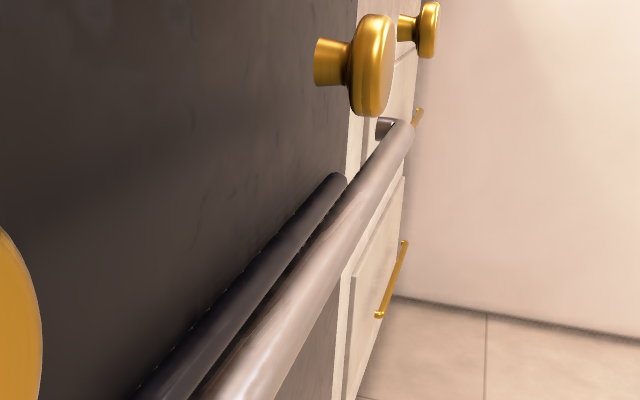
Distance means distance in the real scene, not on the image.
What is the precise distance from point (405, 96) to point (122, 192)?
3.322 ft

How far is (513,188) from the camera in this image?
144.4cm

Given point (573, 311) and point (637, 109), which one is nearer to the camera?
point (637, 109)

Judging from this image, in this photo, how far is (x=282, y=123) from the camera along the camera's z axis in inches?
18.68

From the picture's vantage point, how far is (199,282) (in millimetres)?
363

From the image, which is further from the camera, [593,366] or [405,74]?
[593,366]

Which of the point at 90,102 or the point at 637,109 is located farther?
the point at 637,109

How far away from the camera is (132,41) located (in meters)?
0.26

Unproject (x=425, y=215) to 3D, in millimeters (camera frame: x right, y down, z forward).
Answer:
(262, 39, 1523)

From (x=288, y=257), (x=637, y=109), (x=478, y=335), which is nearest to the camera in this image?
(x=288, y=257)

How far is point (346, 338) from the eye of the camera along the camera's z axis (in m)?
0.99

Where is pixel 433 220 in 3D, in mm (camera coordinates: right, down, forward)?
(282, 51, 1522)

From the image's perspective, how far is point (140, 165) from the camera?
0.28 meters

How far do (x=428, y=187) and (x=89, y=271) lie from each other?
129.8 centimetres

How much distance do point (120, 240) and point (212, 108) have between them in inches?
4.15

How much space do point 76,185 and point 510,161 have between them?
4.294 ft

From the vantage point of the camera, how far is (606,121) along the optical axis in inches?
52.92

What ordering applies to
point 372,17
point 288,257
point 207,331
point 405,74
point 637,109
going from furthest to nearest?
point 637,109 > point 405,74 > point 288,257 > point 207,331 > point 372,17

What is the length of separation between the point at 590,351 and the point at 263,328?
1.42 m

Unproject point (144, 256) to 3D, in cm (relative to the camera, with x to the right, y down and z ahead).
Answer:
(-8.4, 2.7, 29.5)

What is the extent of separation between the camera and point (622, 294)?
145.6cm

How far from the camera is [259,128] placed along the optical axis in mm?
426

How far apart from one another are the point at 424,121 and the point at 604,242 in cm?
50.4
